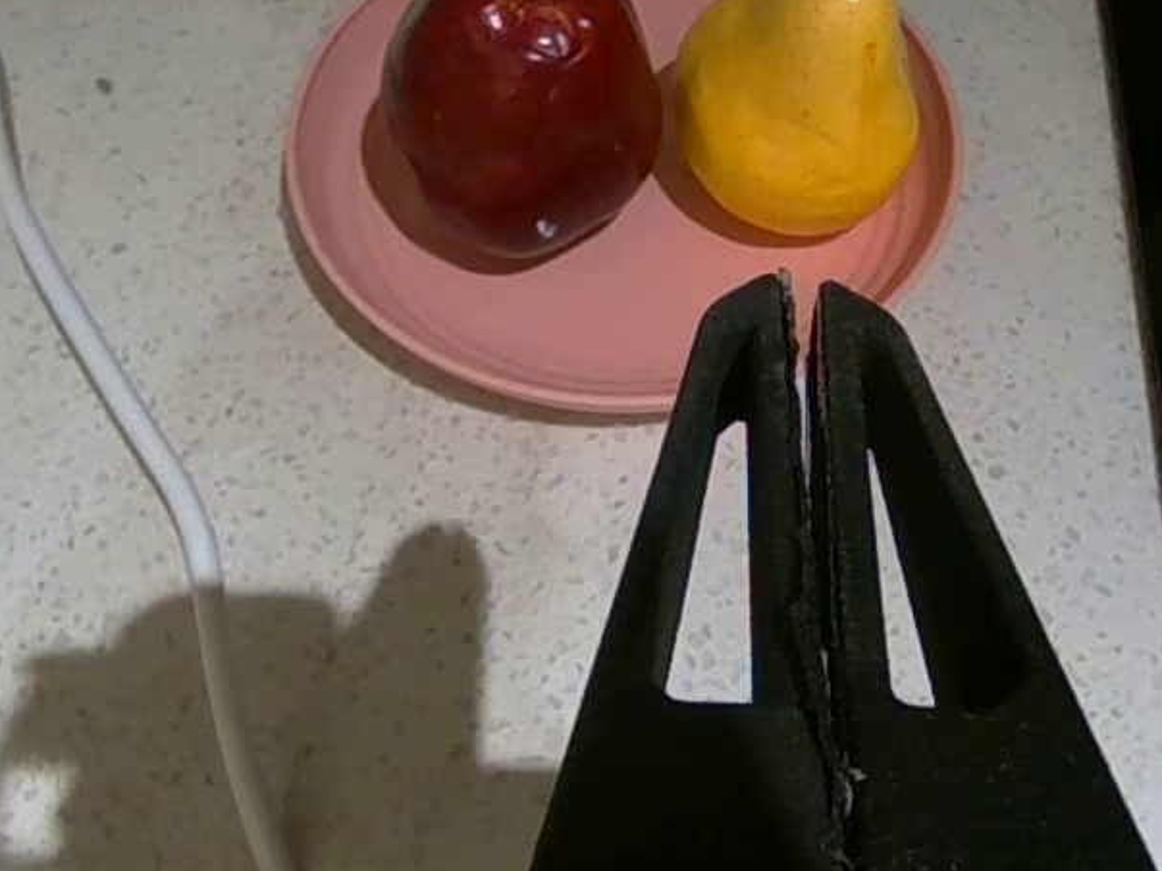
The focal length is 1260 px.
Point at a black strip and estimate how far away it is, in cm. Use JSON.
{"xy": [1134, 56], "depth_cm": 43.7}
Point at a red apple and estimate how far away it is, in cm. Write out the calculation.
Location: (523, 85)
Opposite edges: (403, 160), (640, 24)
Size in the image = sqrt((640 - 403)^2 + (160 - 24)^2) = 273 px
Actual size: about 7.1 cm
Depth = focal length * actual size / size in the image = 1260 * 7.1 / 273 = 32.8 cm
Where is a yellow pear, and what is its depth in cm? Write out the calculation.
Location: (798, 85)
Opposite edges: (679, 120), (912, 72)
Size in the image = sqrt((912 - 679)^2 + (120 - 72)^2) = 238 px
Actual size: about 6.5 cm
Depth = focal length * actual size / size in the image = 1260 * 6.5 / 238 = 34.4 cm
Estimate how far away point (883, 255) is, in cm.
37.4
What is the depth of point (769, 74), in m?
0.333
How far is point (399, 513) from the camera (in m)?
0.333
